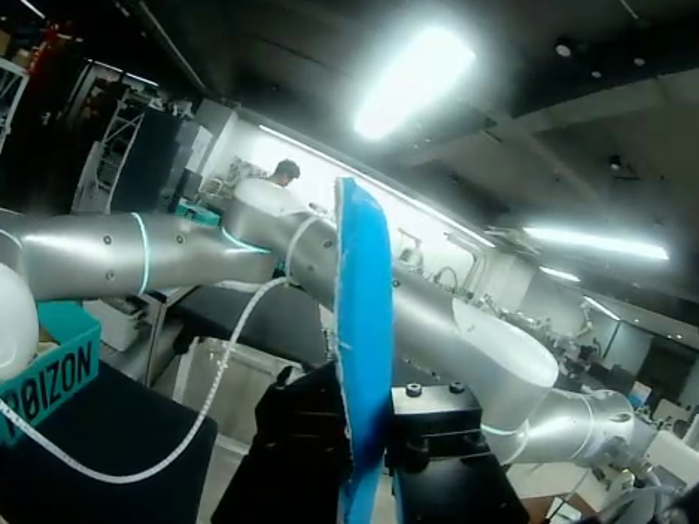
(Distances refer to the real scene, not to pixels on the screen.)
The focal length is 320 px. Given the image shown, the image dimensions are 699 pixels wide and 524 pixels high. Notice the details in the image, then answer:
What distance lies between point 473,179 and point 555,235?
1448 millimetres

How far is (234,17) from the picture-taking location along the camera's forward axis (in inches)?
96.77

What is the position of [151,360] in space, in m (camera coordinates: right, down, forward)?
(-0.936, 0.476, 1.215)

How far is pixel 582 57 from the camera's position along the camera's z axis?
48.94 inches

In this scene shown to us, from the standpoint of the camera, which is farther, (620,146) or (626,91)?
(620,146)

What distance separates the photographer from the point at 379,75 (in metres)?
2.621

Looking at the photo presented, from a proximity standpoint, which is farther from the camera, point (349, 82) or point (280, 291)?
point (349, 82)

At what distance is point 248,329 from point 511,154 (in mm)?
3095

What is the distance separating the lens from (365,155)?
4.648 m

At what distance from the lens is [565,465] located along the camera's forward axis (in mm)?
2211

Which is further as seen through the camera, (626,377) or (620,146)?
(626,377)

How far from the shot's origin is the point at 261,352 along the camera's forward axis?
123.5 centimetres

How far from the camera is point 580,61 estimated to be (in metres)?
1.284

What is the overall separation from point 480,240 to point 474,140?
2.381 meters

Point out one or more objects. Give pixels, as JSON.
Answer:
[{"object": "insole", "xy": [361, 359]}]

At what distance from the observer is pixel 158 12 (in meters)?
2.292

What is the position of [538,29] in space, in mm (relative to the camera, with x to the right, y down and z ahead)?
(1124, -1411, 1254)

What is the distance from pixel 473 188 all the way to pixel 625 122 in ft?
9.391
